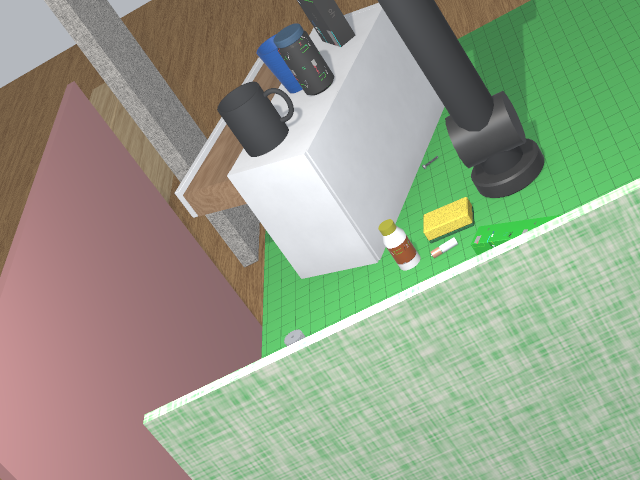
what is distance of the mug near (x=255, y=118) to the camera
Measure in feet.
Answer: 7.2 feet.
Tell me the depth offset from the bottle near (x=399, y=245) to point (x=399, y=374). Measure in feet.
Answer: -1.6 feet.
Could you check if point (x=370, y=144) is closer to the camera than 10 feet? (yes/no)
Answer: Yes.
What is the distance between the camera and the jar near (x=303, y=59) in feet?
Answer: 7.4 feet.
